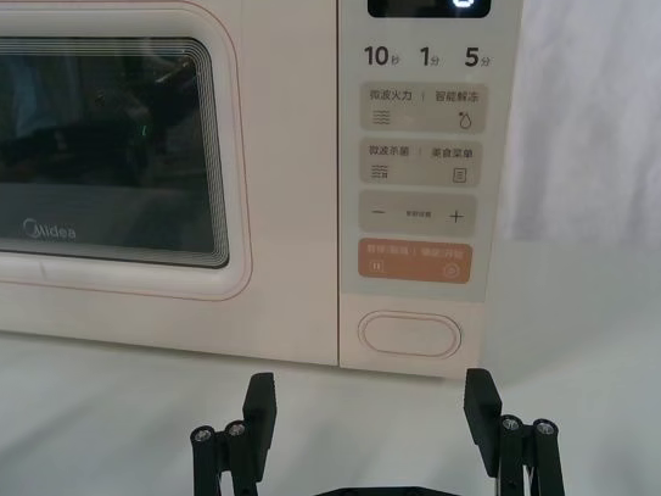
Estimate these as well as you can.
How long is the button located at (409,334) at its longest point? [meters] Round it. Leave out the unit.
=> 0.06
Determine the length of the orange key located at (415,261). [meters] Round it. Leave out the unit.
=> 0.06
